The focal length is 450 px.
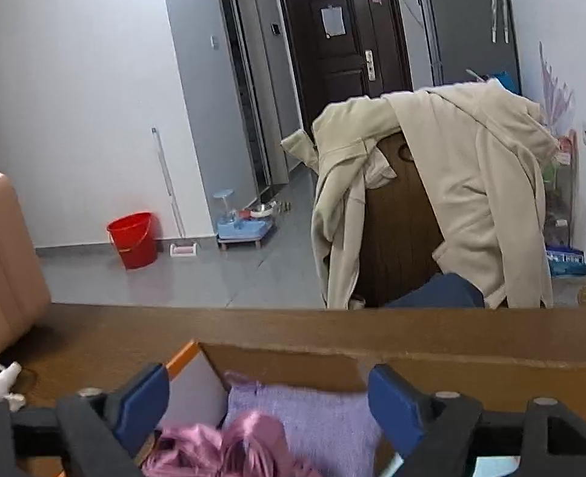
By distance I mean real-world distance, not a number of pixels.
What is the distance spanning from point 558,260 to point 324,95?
3.383 m

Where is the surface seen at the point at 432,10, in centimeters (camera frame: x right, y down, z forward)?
(84.7, -137.9, 238.0)

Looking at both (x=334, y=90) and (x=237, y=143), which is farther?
(x=334, y=90)

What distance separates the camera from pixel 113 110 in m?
2.653

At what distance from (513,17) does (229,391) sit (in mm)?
2715

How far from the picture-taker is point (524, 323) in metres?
0.407

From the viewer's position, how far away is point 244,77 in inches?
137.24

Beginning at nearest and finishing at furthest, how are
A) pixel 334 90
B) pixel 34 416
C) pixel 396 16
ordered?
pixel 34 416
pixel 396 16
pixel 334 90

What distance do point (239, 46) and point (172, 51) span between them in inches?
45.61

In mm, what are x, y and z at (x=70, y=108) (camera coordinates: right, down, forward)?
(-1499, -904, 2723)

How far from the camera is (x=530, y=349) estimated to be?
0.369 m

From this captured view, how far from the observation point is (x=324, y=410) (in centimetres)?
29.8

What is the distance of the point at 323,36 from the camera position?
419.4cm

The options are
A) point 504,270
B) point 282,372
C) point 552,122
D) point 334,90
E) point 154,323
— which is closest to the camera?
point 282,372

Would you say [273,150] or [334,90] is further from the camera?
[334,90]

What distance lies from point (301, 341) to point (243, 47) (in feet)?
11.543

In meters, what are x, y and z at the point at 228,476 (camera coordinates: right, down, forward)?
(-0.037, 0.137, 0.233)

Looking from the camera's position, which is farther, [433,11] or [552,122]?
[433,11]

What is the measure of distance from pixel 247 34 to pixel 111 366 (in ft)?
12.122

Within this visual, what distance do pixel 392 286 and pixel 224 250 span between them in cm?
193.5

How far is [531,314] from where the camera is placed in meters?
0.418

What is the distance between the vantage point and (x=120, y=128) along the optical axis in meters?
2.691

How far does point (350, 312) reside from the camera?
0.487 m
